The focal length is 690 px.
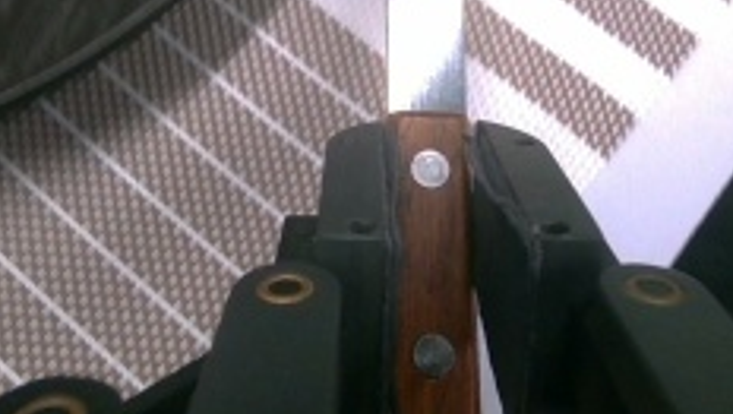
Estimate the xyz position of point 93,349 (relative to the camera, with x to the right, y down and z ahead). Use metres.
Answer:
(-0.049, 0.025, 0.126)

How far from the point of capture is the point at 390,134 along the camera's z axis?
97mm

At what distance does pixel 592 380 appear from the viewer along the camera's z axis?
7.5 centimetres

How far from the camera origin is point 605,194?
0.14 metres

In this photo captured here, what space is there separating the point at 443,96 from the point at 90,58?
5.8 centimetres

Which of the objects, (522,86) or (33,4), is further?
(522,86)

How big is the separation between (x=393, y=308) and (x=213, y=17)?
8.0 centimetres

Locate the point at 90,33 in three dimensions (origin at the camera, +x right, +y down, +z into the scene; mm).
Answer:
(-46, -29, 112)

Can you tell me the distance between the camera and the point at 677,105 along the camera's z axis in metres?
0.14

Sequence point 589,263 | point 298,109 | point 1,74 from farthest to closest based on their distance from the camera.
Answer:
1. point 298,109
2. point 1,74
3. point 589,263

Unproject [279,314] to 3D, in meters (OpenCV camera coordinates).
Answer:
(-0.008, 0.010, 0.068)

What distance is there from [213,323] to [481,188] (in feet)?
0.20

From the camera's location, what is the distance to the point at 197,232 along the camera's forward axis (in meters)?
0.13

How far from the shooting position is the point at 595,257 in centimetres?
7.6

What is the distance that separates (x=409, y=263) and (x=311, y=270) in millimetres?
21

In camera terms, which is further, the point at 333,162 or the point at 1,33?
the point at 1,33

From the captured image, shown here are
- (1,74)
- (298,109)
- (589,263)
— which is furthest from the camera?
(298,109)

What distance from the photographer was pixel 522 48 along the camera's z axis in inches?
5.43

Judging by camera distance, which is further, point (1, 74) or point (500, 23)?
point (500, 23)

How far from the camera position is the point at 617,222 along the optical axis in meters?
0.13

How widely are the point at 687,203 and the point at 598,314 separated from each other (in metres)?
0.07

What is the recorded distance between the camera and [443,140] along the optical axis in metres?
0.10
